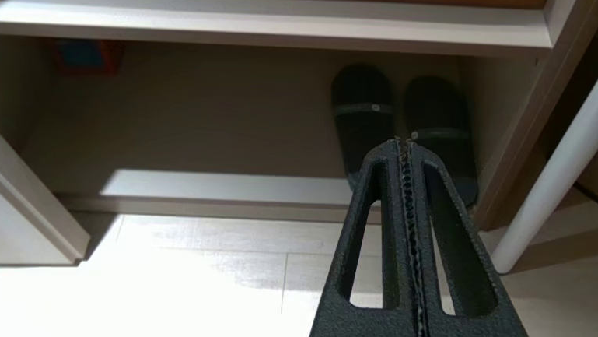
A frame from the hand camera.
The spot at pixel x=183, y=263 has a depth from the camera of 33.8 inches.
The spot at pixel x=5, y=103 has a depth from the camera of 34.1 inches.
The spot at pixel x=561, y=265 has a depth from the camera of 31.9 inches.
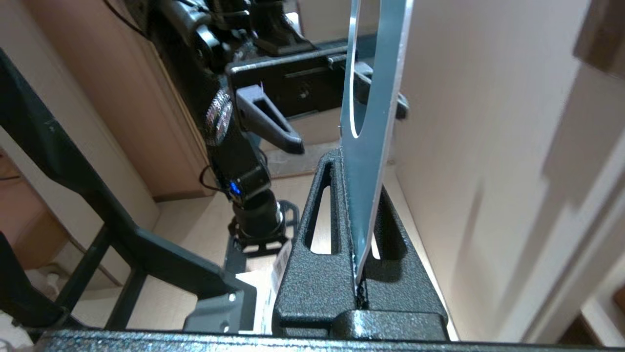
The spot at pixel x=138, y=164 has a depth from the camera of 65.9 inches.
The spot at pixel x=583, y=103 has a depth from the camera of 13.0 inches.
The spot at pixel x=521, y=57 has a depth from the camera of 16.6 inches.
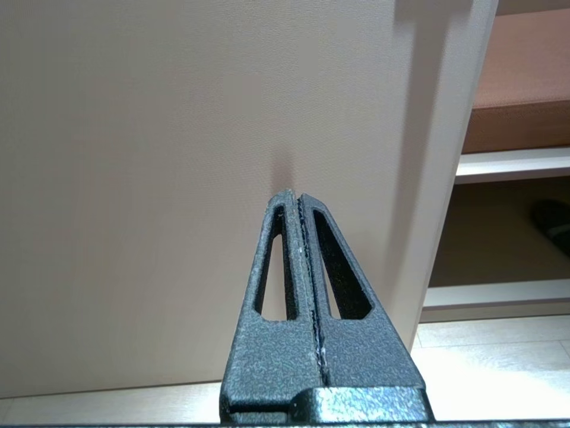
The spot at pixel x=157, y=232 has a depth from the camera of 21.7 inches.
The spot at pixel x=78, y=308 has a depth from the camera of 25.5 inches.
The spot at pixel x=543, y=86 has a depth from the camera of 25.9 inches.
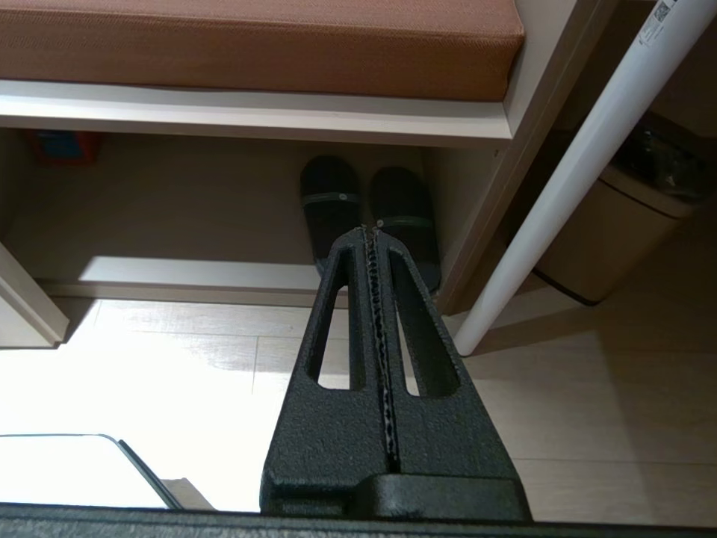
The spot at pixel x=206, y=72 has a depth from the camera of 20.6 inches.
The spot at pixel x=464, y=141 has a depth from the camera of 21.7 inches.
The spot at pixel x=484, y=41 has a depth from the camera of 20.2 inches.
